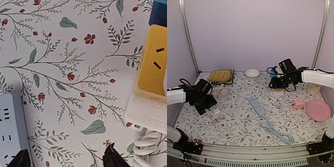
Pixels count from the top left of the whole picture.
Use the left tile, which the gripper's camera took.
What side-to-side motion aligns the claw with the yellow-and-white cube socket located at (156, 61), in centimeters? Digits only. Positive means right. 7.3
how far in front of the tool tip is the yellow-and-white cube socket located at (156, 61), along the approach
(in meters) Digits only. 0.053
